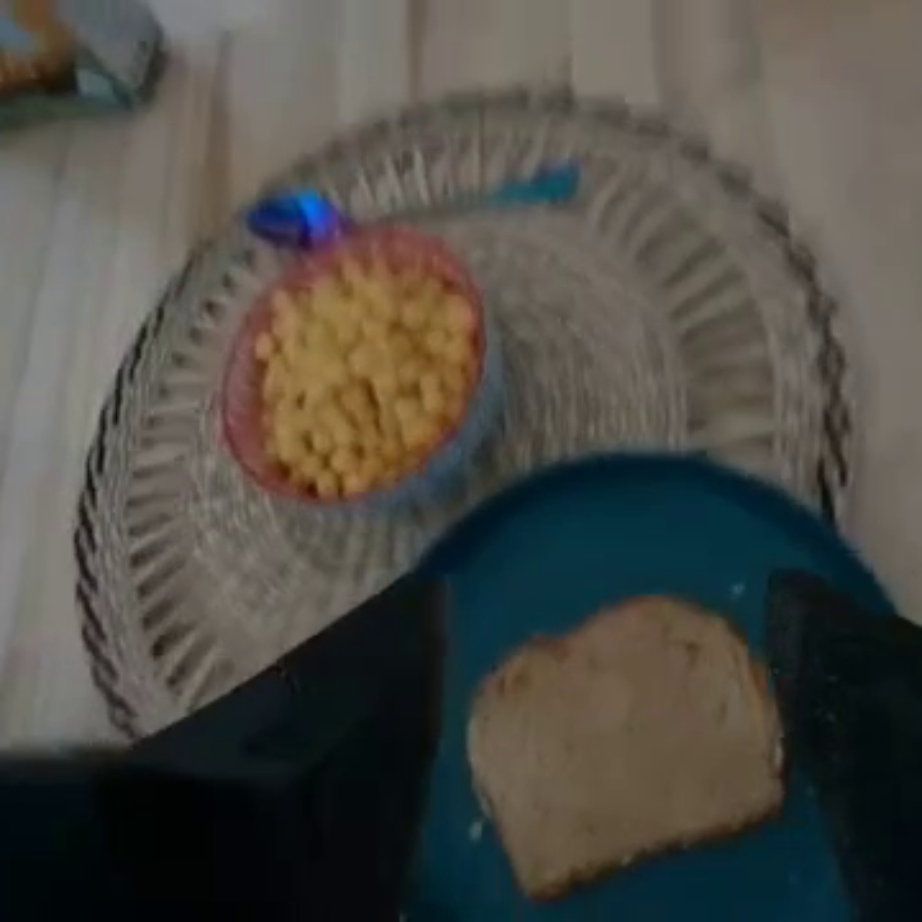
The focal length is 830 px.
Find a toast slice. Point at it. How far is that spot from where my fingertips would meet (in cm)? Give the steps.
Where the fingertips would meet: pixel (625, 613), depth: about 11.0 cm
Toast slice: pixel (626, 733), depth: about 29.2 cm
Forward = object depth - fingertip depth = 29.2 - 11.0 = 18.2 cm
Right of the fingertips: about 1.7 cm
Down from the fingertips: about 7.5 cm
Distance = sqrt(forward^2 + right^2 + down^2) = sqrt(18.2^2 + 1.7^2 + 7.5^2) = 19.8 cm
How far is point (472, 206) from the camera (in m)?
0.41
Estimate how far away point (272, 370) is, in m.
0.35
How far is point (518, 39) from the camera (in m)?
0.45
